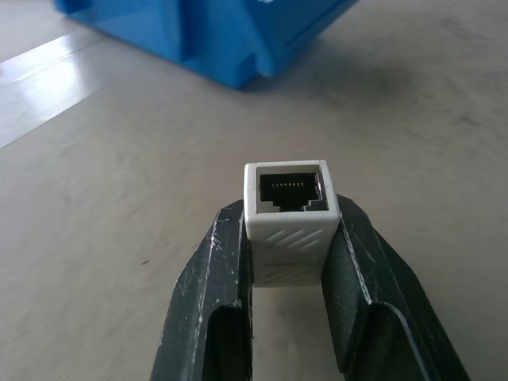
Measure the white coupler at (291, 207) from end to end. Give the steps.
True size: about 3.3 cm
Opposite edges: (290, 161), (294, 285)
Size in pixels = sqrt((294 - 290)^2 + (285 - 161)^2) = 124 px
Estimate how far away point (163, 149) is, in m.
0.14
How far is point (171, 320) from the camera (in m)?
0.06
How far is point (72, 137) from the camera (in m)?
0.14
